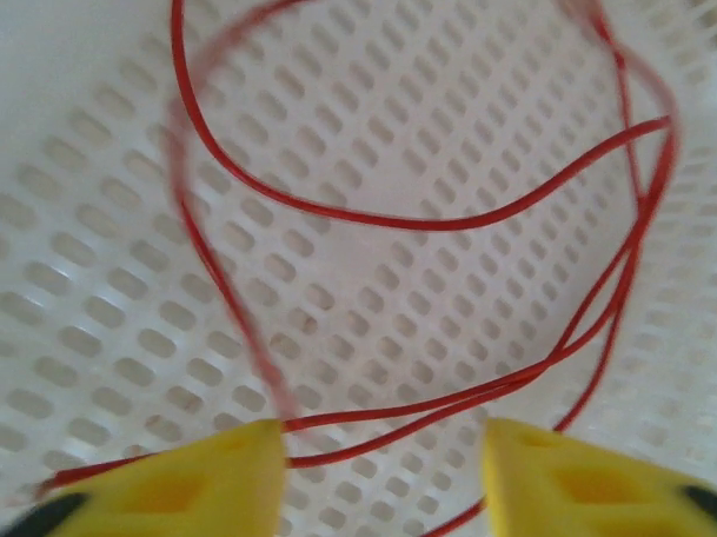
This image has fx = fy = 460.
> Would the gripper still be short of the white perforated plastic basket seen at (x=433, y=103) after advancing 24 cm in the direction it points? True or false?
false
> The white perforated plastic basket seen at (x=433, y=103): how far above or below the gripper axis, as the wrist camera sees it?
5.5 cm up
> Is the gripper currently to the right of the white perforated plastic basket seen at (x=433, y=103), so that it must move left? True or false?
false
